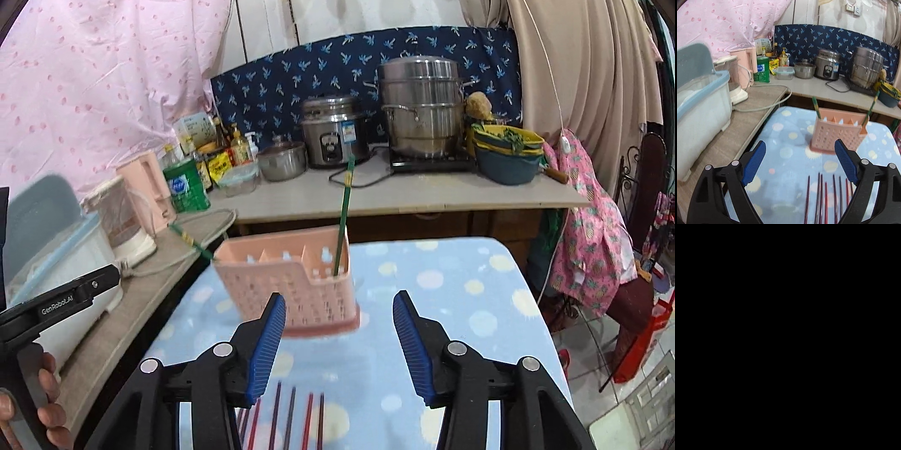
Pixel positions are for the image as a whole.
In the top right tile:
> What distance is there between the blue dotted cloth at pixel <792, 165> and the blender at pixel <733, 81>, in inches?
19.8 inches
> Can you measure the spot at pixel <773, 112> to the rice cooker at pixel <826, 64>, in inches?
22.7 inches
> Compute the depth of the pink slotted utensil holder at pixel <839, 132> in camera coordinates. Answer in inches.
10.9 inches
